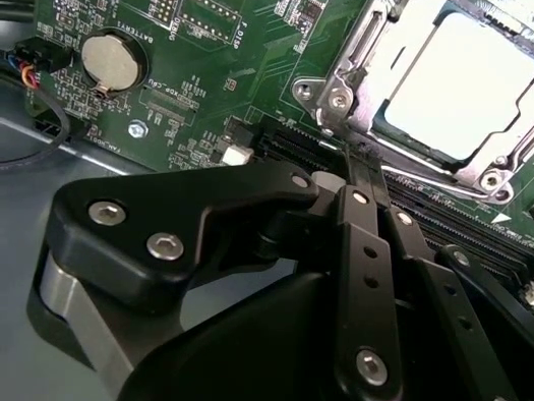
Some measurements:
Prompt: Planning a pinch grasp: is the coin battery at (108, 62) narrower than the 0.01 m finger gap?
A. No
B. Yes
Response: A

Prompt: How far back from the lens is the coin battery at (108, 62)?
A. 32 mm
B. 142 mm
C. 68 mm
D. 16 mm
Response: B

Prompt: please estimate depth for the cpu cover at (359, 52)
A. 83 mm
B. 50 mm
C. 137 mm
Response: C

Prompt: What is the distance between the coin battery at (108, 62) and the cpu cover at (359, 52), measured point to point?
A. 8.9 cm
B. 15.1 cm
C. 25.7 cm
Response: A

